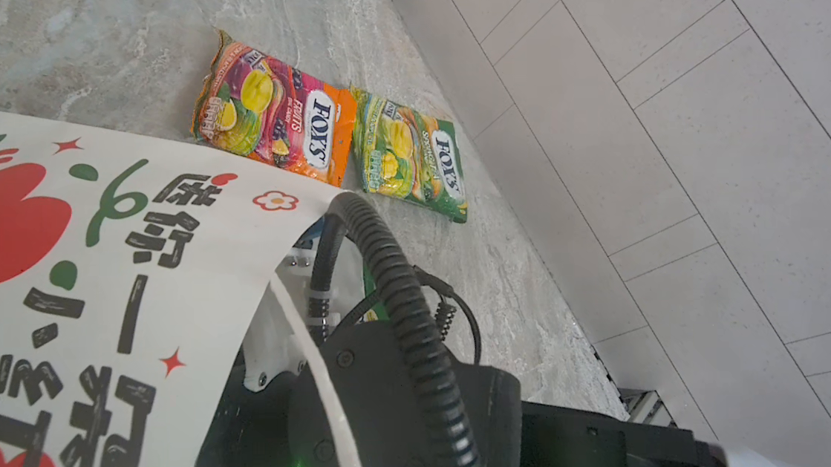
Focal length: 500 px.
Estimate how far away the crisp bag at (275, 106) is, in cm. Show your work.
Physical size ≈ 17.2 cm
Edge pixels: (203, 84), (352, 131)
Size in pixels = √((352 - 203)² + (131 - 84)²) = 156 px
Distance = focal length · physical size / size in pixels = 500 · 17.2 / 156 = 55.1 cm
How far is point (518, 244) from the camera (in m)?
0.688
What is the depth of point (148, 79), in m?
0.485
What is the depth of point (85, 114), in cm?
43.7
